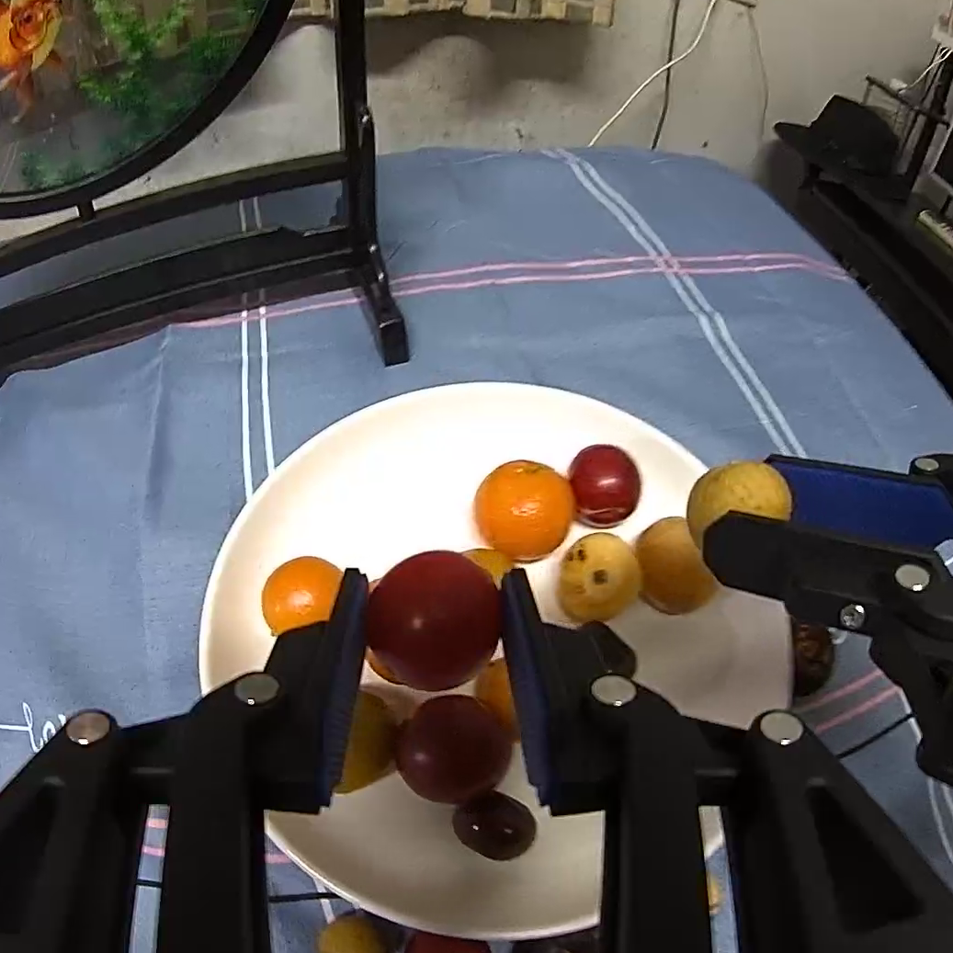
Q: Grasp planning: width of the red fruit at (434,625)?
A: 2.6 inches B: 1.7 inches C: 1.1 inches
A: C
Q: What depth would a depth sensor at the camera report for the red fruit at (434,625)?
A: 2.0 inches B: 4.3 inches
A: B
